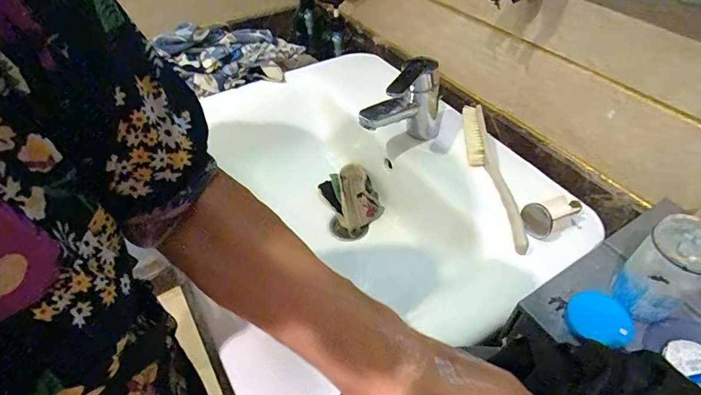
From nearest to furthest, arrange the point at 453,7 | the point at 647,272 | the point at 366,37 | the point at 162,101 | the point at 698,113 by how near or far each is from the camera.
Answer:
the point at 162,101 → the point at 647,272 → the point at 698,113 → the point at 453,7 → the point at 366,37

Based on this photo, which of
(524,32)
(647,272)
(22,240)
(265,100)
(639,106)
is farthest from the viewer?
(265,100)

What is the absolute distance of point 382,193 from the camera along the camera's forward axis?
644mm

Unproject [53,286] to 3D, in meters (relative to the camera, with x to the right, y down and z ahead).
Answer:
(-0.148, 0.044, 0.200)

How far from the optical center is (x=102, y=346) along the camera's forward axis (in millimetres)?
236

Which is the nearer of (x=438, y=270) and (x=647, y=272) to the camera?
(x=647, y=272)

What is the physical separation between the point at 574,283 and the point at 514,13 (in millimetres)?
350

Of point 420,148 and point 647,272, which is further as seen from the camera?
point 420,148

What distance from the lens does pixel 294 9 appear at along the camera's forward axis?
921 mm

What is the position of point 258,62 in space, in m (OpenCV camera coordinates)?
(-0.161, -0.238, 0.706)

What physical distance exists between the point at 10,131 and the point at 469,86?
0.63 metres

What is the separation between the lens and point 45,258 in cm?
19.4

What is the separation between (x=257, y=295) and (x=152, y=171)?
0.341 feet

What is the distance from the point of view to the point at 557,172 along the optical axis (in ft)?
1.80

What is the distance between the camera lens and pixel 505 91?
604mm

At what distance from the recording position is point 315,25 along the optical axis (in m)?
0.91

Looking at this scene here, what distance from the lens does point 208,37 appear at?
27.61 inches

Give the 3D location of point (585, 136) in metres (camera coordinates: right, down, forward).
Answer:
(0.302, -0.078, 0.515)

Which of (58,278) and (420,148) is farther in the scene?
(420,148)

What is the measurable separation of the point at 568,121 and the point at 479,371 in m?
0.44

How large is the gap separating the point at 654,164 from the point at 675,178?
0.084 ft

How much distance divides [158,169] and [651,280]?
1.205 feet

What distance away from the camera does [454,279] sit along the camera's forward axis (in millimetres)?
487
